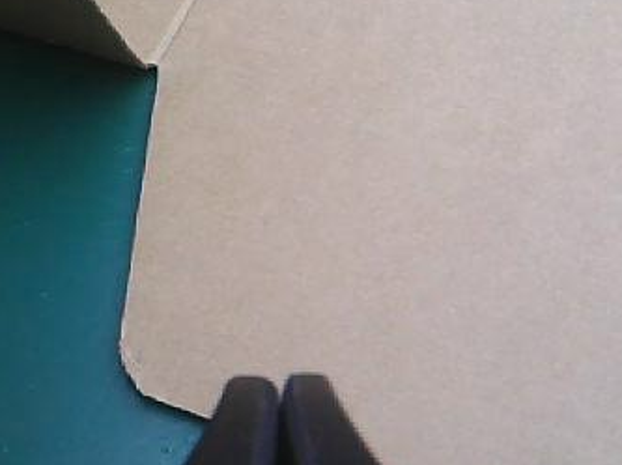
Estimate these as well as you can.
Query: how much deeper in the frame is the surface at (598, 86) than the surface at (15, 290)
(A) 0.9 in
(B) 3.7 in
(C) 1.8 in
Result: (C)
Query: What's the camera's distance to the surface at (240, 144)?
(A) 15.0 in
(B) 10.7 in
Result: (B)
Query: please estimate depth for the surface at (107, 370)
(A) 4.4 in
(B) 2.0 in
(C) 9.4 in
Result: (C)
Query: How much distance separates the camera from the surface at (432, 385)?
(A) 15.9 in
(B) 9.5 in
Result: (B)
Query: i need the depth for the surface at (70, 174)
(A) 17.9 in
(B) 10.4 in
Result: (B)
